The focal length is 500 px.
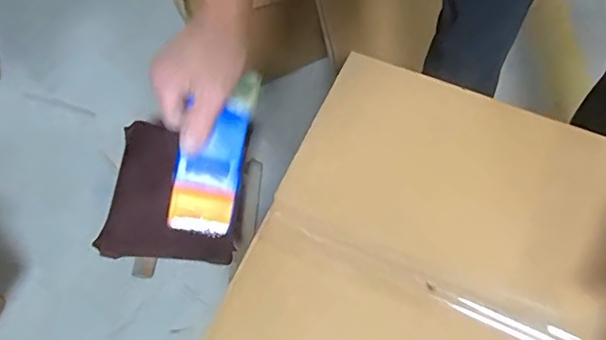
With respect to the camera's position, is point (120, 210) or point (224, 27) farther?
point (120, 210)

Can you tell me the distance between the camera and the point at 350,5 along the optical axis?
98.0 cm

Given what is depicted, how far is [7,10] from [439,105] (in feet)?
4.644

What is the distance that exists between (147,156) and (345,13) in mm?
481

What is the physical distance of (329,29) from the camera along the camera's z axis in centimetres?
97.9

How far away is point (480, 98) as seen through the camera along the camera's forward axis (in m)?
0.524

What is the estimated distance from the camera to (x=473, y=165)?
1.667 feet

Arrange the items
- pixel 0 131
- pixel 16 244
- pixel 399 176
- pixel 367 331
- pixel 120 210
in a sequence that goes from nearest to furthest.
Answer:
pixel 367 331 → pixel 399 176 → pixel 120 210 → pixel 16 244 → pixel 0 131

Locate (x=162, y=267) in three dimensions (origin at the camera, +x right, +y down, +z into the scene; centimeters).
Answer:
(-30.0, 21.2, 109.3)

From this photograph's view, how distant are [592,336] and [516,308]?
0.062m

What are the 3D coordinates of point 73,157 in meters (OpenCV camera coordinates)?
(-0.550, -0.028, 1.240)

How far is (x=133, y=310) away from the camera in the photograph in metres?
1.069

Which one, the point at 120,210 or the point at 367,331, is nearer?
the point at 367,331

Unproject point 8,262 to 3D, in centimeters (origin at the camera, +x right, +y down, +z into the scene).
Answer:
(-60.9, 19.3, 107.2)

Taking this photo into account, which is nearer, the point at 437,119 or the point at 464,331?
the point at 464,331

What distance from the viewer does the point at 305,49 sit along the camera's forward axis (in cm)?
123.2

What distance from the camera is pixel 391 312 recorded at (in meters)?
0.457

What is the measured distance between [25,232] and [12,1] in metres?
0.759

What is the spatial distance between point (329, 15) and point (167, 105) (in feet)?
1.920

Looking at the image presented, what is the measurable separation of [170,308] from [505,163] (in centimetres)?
80.1

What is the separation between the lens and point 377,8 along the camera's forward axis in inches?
39.76

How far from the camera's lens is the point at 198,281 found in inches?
42.63

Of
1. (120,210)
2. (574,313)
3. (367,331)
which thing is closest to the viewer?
(574,313)
